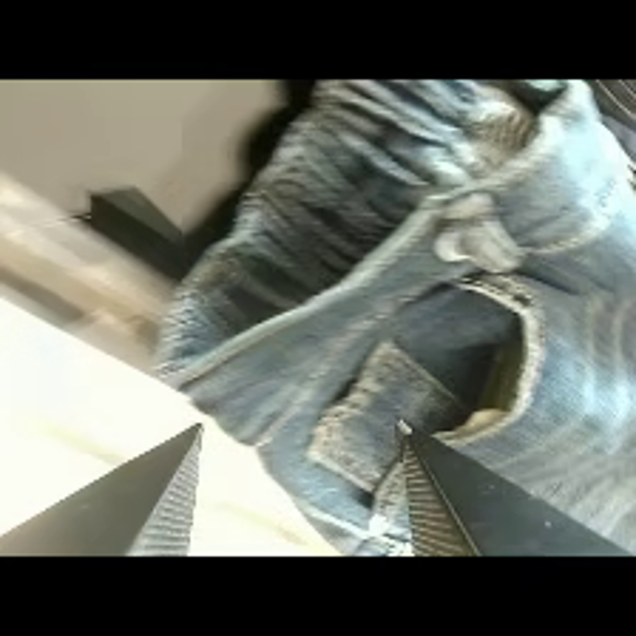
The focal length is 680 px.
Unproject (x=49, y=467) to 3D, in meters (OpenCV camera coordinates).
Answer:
(-0.079, 0.044, 0.219)

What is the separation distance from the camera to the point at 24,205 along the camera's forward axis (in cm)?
19.3

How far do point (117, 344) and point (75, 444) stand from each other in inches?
1.40

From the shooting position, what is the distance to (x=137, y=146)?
0.657ft

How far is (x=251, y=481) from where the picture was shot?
25.8cm

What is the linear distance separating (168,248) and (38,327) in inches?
1.82

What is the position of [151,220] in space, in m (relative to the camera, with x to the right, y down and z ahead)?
(-0.044, -0.034, 0.209)

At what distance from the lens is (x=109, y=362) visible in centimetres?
21.8

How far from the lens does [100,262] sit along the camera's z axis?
0.207m

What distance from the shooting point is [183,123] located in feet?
0.667

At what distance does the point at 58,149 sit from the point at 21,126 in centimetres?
1.1

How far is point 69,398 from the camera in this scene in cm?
21.6

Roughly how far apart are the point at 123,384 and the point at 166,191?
0.064 metres

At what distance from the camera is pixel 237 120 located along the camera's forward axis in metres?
0.209

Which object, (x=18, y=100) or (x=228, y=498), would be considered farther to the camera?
(x=228, y=498)

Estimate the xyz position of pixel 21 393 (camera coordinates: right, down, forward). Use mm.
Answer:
(-85, 19, 210)

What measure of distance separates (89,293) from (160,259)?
0.95 inches

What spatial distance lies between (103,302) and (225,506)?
9.4 centimetres

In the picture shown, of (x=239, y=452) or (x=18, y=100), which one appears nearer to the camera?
(x=18, y=100)

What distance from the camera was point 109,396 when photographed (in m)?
0.221
